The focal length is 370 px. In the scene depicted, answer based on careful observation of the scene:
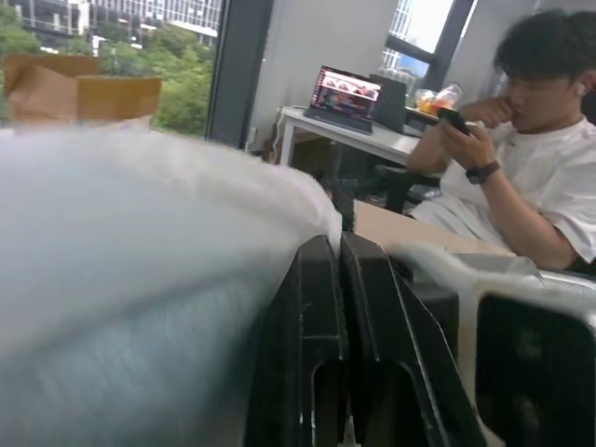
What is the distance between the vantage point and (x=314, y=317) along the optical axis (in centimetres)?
6.4

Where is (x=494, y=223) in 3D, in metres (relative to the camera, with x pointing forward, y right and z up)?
(0.904, 0.494, 0.008)

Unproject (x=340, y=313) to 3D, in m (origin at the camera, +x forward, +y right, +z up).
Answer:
(0.066, 0.008, -0.015)

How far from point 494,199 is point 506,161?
0.134 m

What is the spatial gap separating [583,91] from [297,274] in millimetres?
1105

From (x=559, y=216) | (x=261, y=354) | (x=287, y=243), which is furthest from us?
(x=559, y=216)

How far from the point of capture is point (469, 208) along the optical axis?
94.7cm

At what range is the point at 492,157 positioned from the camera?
85.5cm

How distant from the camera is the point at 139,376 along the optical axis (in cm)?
6.4

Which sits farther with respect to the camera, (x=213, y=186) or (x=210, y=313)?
(x=213, y=186)

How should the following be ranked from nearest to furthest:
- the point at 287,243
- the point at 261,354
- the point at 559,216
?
the point at 261,354 < the point at 287,243 < the point at 559,216

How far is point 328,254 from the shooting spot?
0.082 metres

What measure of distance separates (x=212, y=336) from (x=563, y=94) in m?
1.096

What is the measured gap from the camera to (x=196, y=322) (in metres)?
0.070

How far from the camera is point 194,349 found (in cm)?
6.8

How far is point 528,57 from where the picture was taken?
0.877 metres

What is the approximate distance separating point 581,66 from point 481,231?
1.435ft

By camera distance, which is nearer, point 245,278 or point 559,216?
point 245,278

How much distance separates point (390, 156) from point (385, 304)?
102.6 cm

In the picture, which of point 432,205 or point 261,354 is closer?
point 261,354

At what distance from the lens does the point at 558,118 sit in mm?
894

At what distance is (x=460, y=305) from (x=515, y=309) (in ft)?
0.050

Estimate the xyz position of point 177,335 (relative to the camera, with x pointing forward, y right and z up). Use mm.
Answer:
(68, -21, -20)
